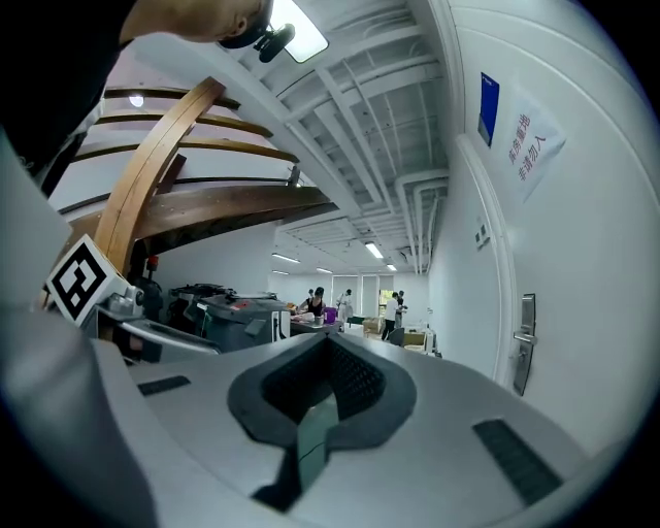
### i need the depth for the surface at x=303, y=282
517.9 cm

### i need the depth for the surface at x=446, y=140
91.6 cm

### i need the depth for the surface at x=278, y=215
239.8 cm

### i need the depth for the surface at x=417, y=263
373.9 cm

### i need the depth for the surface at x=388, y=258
405.7 cm

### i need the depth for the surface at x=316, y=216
240.5 cm

